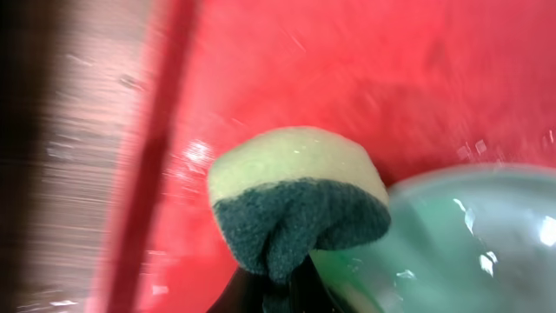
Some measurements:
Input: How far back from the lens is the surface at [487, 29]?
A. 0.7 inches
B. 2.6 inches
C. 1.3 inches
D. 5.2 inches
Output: D
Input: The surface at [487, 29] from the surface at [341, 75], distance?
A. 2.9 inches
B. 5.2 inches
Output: A
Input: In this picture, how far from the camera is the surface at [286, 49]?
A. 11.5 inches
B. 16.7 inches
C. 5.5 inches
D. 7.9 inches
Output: C
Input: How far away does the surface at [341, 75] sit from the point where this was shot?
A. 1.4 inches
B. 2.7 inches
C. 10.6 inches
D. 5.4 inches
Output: D
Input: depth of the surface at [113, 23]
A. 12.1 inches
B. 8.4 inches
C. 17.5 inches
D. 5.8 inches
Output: D
